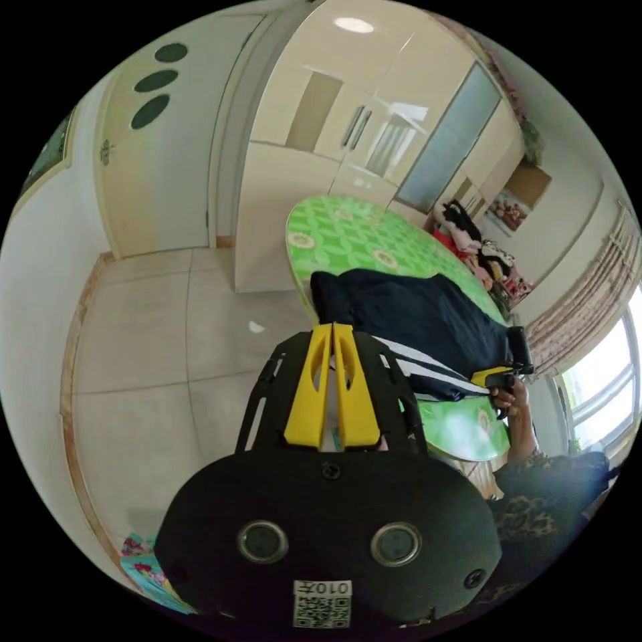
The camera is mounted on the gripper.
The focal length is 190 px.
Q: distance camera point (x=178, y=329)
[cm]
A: 107.8 cm.
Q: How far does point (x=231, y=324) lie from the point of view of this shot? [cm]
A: 124.9 cm.
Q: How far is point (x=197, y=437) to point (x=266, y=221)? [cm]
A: 133.0 cm.
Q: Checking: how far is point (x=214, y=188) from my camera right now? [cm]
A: 113.5 cm.
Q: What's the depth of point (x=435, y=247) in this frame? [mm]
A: 930 mm.
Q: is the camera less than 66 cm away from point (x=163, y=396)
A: No.
